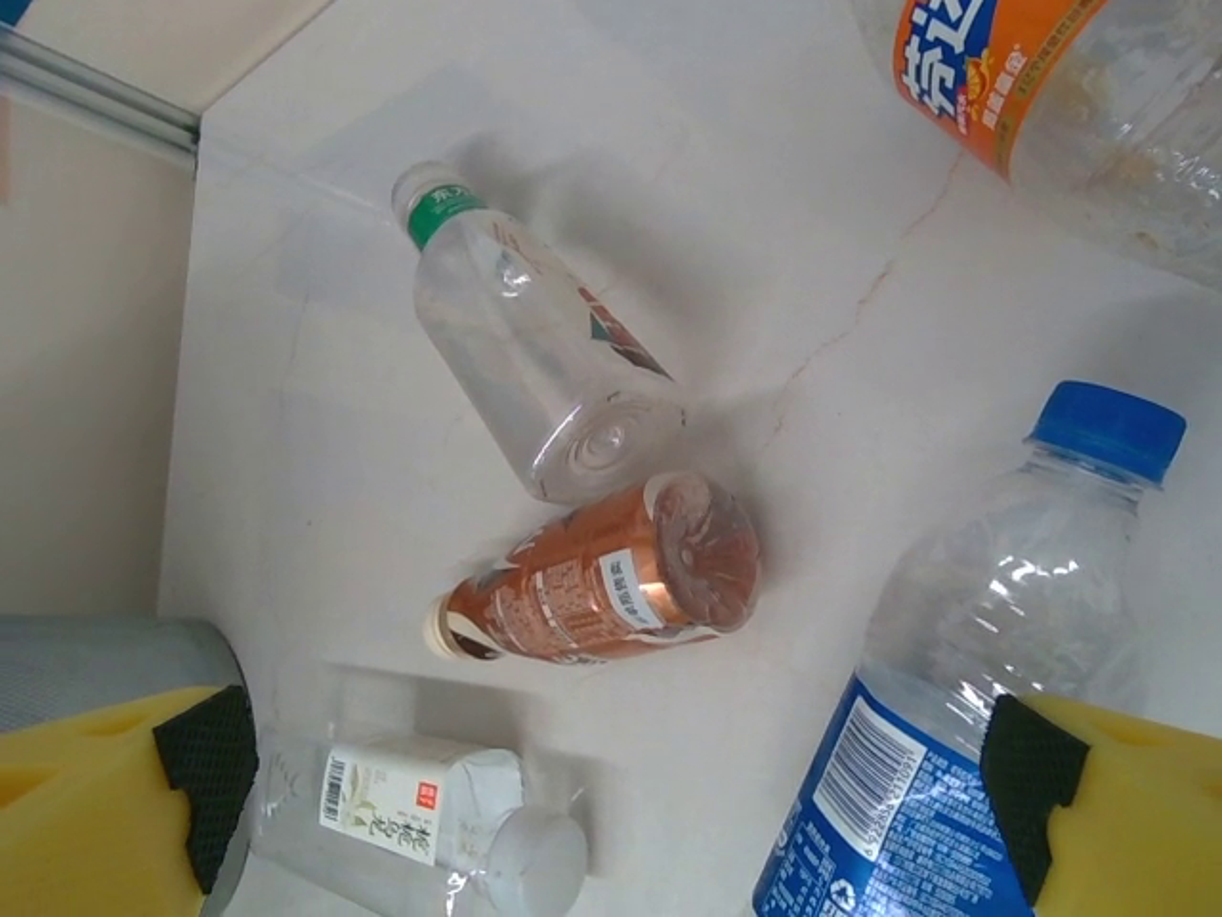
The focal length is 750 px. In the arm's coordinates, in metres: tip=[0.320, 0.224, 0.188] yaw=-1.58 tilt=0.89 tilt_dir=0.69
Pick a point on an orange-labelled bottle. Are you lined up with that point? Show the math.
Orange-labelled bottle: pixel (1070, 98)
Where the gripper would land if it went straight down: (929, 658)
Gap right in the picture ≈ 0.046 m
Gap up in the picture ≈ 0.129 m
Picture right, in the arm's axes = (cos(yaw), sin(yaw)) = (cos(-1.58), sin(-1.58)) = (-0.009, -1.000)
Picture up, in the arm's axes = (-sin(yaw), cos(yaw)) = (1.000, -0.009)
Move = gap right × picture right + gap up × picture up = 0.046 × (-0.009, -1.000) + 0.129 × (1.000, -0.009) = (0.129, -0.047) m
New position = tip + move = (0.320, 0.224) + (0.129, -0.047) = (0.449, 0.177) m
Distance to move = √(0.129² + (-0.047)²) = 0.137 m
Lined up (within 0.02 m)? 0.137 ≥ 0.02, so no
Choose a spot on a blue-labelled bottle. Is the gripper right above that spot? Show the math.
Blue-labelled bottle: pixel (955, 767)
Where the gripper would land if it went straight down: (929, 658)
Gap right in the picture ≈ 0.007 m
Gap up in the picture ≈ -0.024 m
Picture right, in the arm's axes = (cos(yaw), sin(yaw)) = (cos(-1.58), sin(-1.58)) = (-0.009, -1.000)
Picture up, in the arm's axes = (-sin(yaw), cos(yaw)) = (1.000, -0.009)
Move = gap right × picture right + gap up × picture up = 0.007 × (-0.009, -1.000) + (-0.024) × (1.000, -0.009) = (-0.024, -0.007) m
New position = tip + move = (0.320, 0.224) + (-0.024, -0.007) = (0.296, 0.217) m
Distance to move = √((-0.024)² + (-0.007)²) = 0.025 m
Lined up (within 0.02 m)? 0.025 ≥ 0.02, so no
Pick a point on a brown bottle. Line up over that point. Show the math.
Brown bottle: pixel (602, 575)
Where the gripper would land if it went straight down: (929, 658)
Gap right in the picture ≈ -0.092 m
Gap up in the picture ≈ 0.022 m
Picture right, in the arm's axes = (cos(yaw), sin(yaw)) = (cos(-1.58), sin(-1.58)) = (-0.009, -1.000)
Picture up, in the arm's axes = (-sin(yaw), cos(yaw)) = (1.000, -0.009)
Move = gap right × picture right + gap up × picture up = -0.092 × (-0.009, -1.000) + 0.022 × (1.000, -0.009) = (0.023, 0.092) m
New position = tip + move = (0.320, 0.224) + (0.023, 0.092) = (0.343, 0.316) m
Distance to move = √(0.023² + 0.092²) = 0.095 m
Lined up before the move (within 0.02 m)? 0.095 ≥ 0.02, so no
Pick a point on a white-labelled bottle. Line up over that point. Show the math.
White-labelled bottle: pixel (422, 812)
Where the gripper would land if it went straight down: (929, 658)
Gap right in the picture ≈ -0.200 m
Gap up in the picture ≈ -0.073 m
Picture right, in the arm's axes = (cos(yaw), sin(yaw)) = (cos(-1.58), sin(-1.58)) = (-0.009, -1.000)
Picture up, in the arm's axes = (-sin(yaw), cos(yaw)) = (1.000, -0.009)
Move = gap right × picture right + gap up × picture up = -0.200 × (-0.009, -1.000) + (-0.073) × (1.000, -0.009) = (-0.071, 0.201) m
New position = tip + move = (0.320, 0.224) + (-0.071, 0.201) = (0.249, 0.425) m
Distance to move = √((-0.071)² + 0.201²) = 0.213 m
Lined up before the move (within 0.02 m)? 0.213 ≥ 0.02, so no
